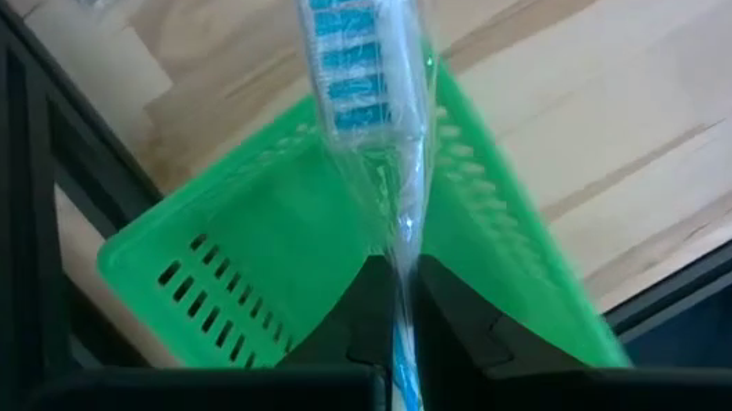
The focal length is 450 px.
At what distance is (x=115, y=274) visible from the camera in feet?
0.430

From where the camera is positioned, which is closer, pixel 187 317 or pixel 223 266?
pixel 187 317

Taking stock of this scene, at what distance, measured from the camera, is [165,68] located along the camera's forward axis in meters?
0.168

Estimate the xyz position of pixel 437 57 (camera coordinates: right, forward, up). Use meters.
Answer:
(0.028, 0.172, 0.057)

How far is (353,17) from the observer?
83mm

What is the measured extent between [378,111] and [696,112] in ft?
0.569

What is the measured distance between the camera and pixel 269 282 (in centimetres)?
19.2

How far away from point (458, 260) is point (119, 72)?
6.06 inches

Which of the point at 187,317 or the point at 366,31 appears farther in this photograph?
the point at 187,317

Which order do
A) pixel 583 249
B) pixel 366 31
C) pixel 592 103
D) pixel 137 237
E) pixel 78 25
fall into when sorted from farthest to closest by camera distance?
pixel 583 249 > pixel 592 103 > pixel 78 25 > pixel 137 237 > pixel 366 31

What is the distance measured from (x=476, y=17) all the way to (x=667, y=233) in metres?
0.134

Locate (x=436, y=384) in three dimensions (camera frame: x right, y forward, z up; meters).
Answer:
(0.012, 0.077, -0.030)

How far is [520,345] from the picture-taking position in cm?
6.4

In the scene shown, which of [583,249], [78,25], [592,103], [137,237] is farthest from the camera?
[583,249]

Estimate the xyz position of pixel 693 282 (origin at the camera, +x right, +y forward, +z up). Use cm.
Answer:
(15.8, 21.4, -3.7)

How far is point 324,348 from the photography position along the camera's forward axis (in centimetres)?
6.3

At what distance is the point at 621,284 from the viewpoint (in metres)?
0.213

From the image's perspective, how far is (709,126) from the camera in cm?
19.2

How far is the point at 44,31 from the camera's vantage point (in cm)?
16.1

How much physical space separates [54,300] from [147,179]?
0.269ft

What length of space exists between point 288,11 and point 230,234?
91 millimetres

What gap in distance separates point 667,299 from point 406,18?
0.677 ft

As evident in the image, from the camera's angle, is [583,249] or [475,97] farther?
[583,249]
